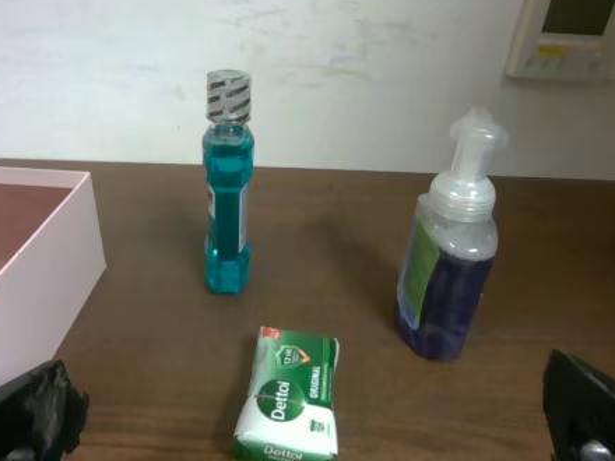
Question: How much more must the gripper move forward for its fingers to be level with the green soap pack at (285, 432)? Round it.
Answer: 0.10 meters.

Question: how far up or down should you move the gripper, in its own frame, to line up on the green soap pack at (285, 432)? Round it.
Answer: 0.13 meters down.

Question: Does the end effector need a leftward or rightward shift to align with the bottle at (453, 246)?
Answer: Right.

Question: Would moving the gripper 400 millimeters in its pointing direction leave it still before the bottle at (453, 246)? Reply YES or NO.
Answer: NO.

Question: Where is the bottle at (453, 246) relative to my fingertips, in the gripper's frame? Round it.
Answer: 0.11 meters right, then 0.07 meters down, then 0.19 meters forward.

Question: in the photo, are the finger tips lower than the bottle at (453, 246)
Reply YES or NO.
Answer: YES.

